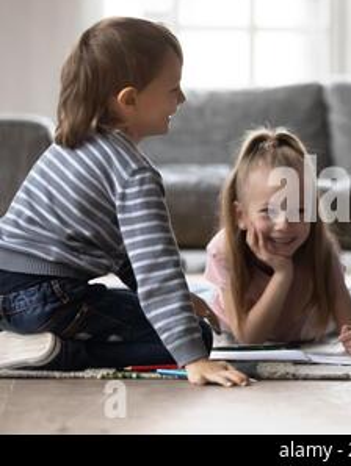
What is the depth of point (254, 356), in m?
3.336
